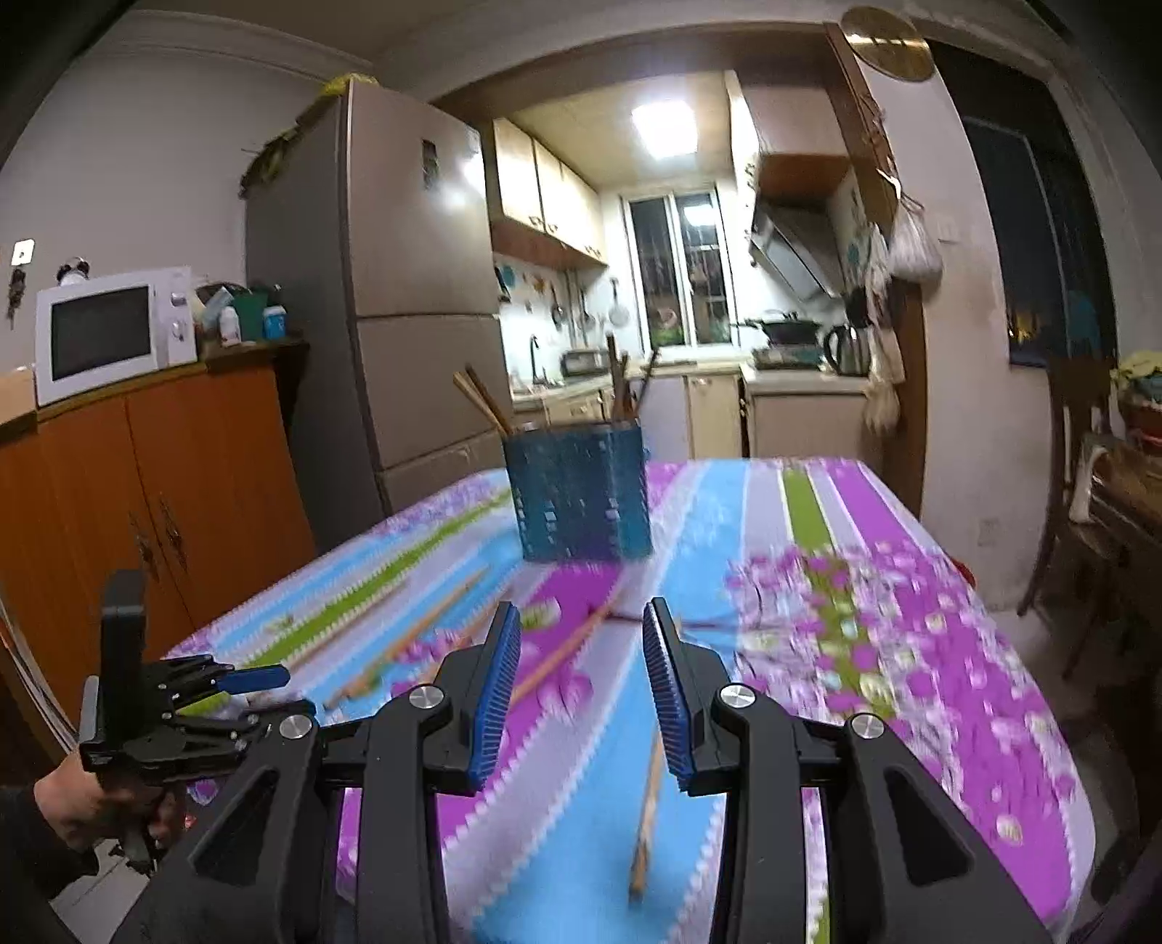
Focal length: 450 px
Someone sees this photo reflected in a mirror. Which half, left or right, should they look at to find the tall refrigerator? right
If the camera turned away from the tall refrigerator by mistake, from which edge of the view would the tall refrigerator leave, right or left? left
